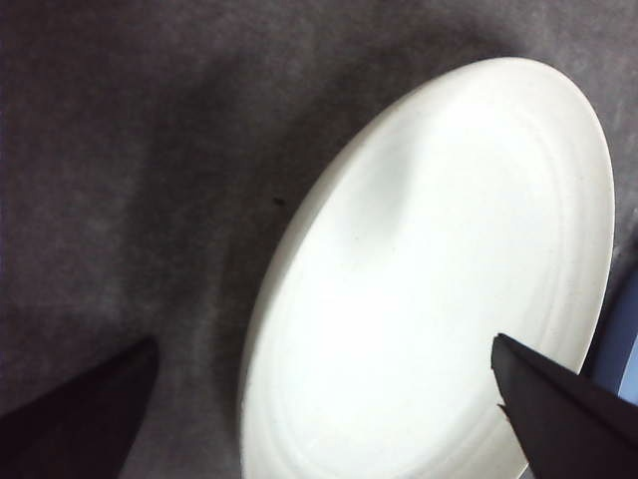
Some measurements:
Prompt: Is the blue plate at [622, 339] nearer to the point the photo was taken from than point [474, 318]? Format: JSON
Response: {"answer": false}

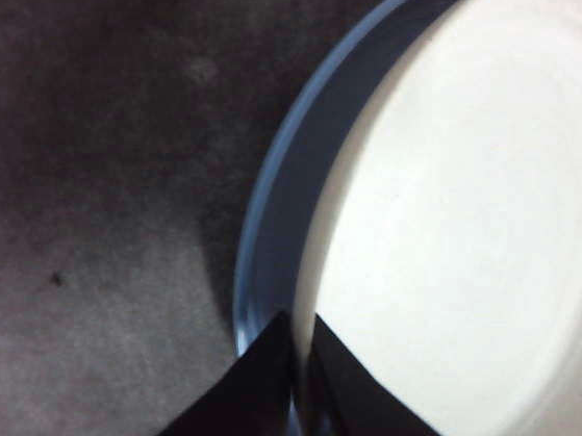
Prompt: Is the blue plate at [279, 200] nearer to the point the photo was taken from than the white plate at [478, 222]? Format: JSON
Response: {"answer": true}

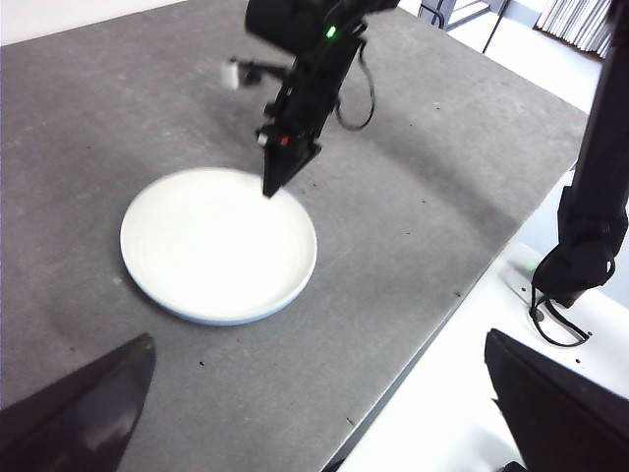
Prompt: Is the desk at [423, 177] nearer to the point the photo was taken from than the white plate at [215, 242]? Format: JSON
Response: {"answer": false}

